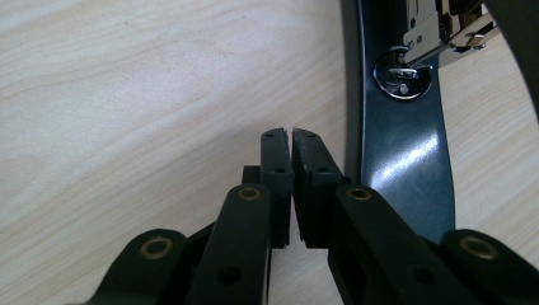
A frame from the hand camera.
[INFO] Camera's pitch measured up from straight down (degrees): 11
